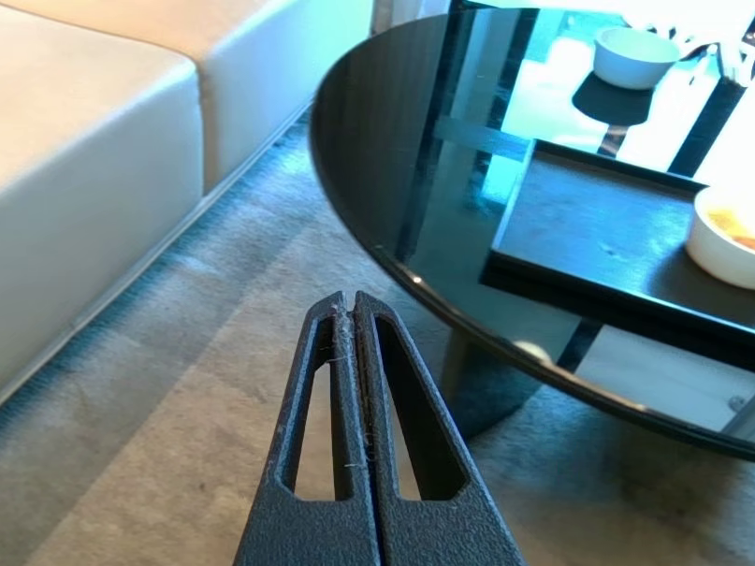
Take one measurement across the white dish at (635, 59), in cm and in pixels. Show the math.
Physical span ≈ 10.1 cm
Edge pixels: (594, 51), (670, 66)
Span in pixels = sqrt((670 - 594)^2 + (66 - 51)^2) = 77 px
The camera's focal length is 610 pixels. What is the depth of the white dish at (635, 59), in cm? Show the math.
Depth = focal length * physical span / span in pixels = 610 * 10.1 / 77 = 80.0 cm
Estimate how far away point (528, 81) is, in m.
0.858
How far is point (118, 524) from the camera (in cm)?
82.7
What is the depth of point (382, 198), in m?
0.647
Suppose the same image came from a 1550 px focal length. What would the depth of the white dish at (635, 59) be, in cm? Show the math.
Depth = focal length * physical span / span in pixels = 1550 * 10.1 / 77 = 203.3 cm
